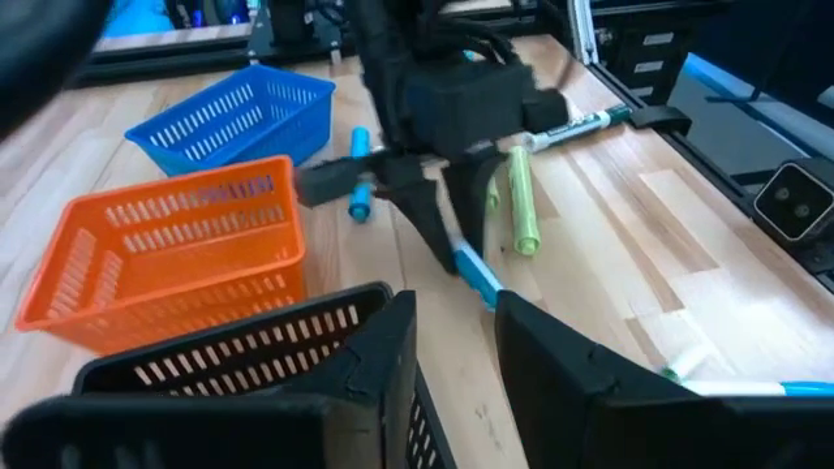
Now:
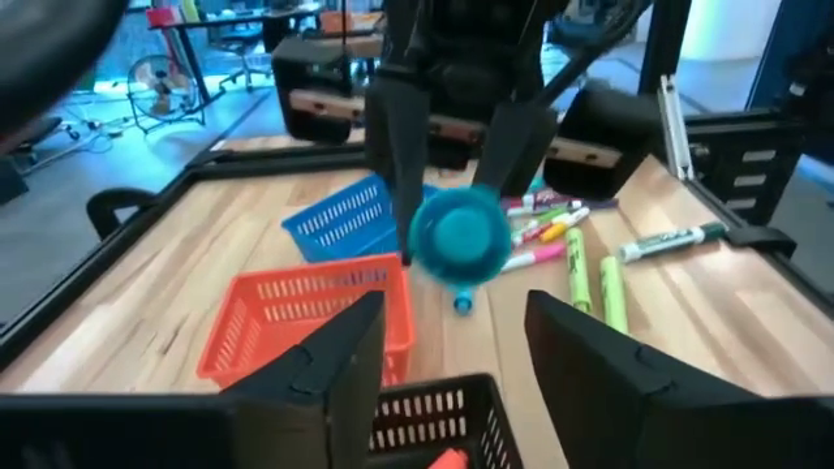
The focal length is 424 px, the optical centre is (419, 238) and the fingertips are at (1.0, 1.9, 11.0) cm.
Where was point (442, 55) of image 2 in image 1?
out of view
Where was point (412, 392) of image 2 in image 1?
[296, 315]
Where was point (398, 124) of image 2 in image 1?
out of view
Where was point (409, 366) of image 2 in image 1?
[302, 281]
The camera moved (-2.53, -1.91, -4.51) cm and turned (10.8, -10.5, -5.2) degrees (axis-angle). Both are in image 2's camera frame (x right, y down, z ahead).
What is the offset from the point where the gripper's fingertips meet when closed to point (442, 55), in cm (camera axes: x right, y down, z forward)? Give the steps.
In image 1: out of view, so can't triangulate
Depth: about 20.1 cm
Right of the camera = (x - centre x) * depth / focal length = (442 - 419) * 20.1 / 424 = 1.1 cm
Down from the camera = (y - centre y) * depth / focal length = (55 - 238) * 20.1 / 424 = -8.7 cm
Offset = (right, down, depth) - fingertips = (1.1, -8.7, 20.1) - (1.0, 1.9, 11.0) = (0.1, -10.6, 9.1) cm
Is that point where the fingertips would close? no
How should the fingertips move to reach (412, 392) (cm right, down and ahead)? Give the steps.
In image 1: (296, 315)
Lens distortion: small
Corrected for the turn = (296, 315) rotated by (-10.8, 10.5, 5.2) degrees = (363, 389)
Disparity in x = 363 - 412 = -49 px
Pixels from centre = 363 - 419 = -56 px
Depth = (focal length * move right - pixels from centre * move ahead) / disparity = (424 * (-2.53) - (-56) * (-4.51)) / (-49) = (-1072.72 - 252.56) / (-49) = -1325.28 / (-49) = 27.0 cm
Right of the camera = (x - centre x) * depth / focal length = (412 - 419) * 27.0 / 424 = -0.4 cm
Down from the camera = (y - centre y) * depth / focal length = (392 - 238) * 27.0 / 424 = 9.8 cm
Offset = (right, down, depth) - fingertips = (-0.4, 9.8, 27.0) - (1.0, 1.9, 11.0) = (-1.4, 7.9, 16.0) cm
Is that point where the fingertips would close? no
